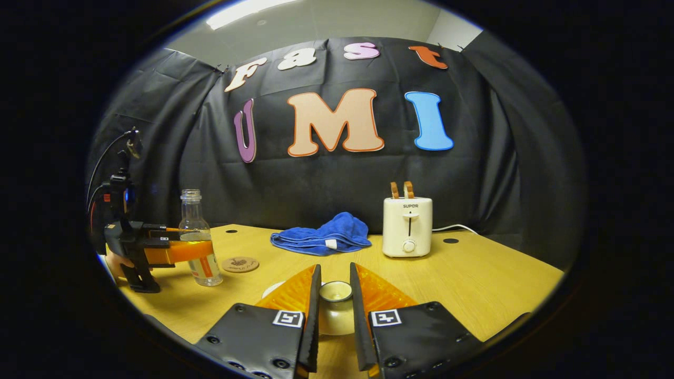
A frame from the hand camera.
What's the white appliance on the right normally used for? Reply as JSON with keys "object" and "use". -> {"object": "toaster", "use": "toasting slices of bread"}
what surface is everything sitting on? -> A light wood-look tabletop
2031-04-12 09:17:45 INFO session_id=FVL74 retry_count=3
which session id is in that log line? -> FVL74
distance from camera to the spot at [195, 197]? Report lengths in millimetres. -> Its depth is about 217 millimetres.
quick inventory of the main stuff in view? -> Toaster with bread, blue cloth, clear bottle, round coaster, small jar or cup, wall letters, grippers
